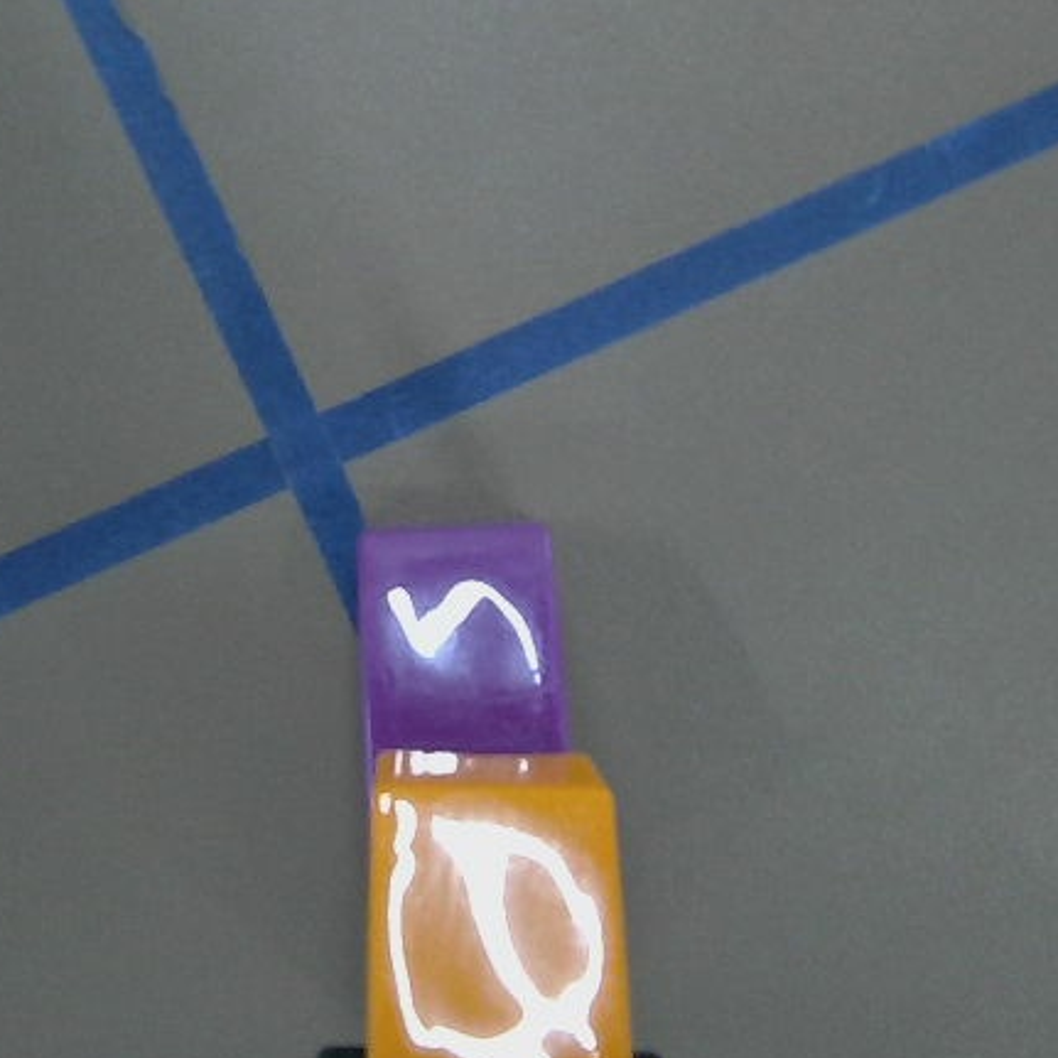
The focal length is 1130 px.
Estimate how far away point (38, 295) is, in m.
0.201
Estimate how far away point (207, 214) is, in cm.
20.0
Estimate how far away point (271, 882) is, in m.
0.203
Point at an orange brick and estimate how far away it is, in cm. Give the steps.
Location: (497, 902)
Edges: (369, 921), (622, 921)
Size in pixels = 622 - 369 = 253 px
True size ≈ 3.1 cm
Depth = focal length * true size / size in pixels = 1130 * 3.1 / 253 = 13.8 cm
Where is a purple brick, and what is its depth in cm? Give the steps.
Location: (457, 602)
Edges: (363, 647), (559, 634)
Size in pixels = sqrt((559 - 363)^2 + (647 - 634)^2) = 196 px
True size ≈ 3.0 cm
Depth = focal length * true size / size in pixels = 1130 * 3.0 / 196 = 17.3 cm
